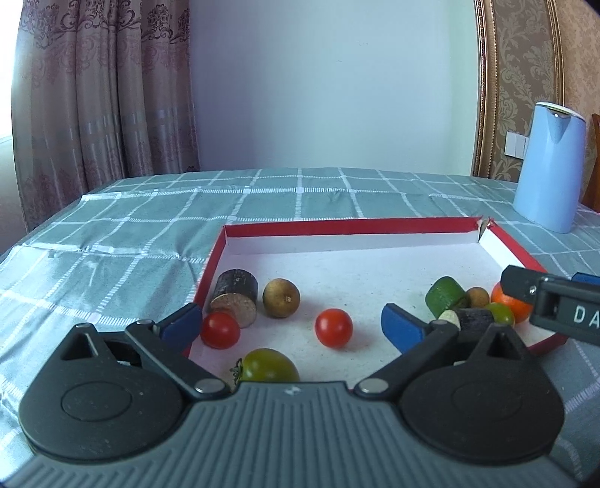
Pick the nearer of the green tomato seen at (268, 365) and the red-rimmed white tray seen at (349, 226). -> The green tomato is closer.
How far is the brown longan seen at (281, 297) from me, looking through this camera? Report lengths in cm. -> It's roughly 20.2 centimeters from the lens.
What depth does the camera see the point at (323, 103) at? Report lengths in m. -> About 1.026 meters from the camera.
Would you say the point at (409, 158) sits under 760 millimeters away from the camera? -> No.
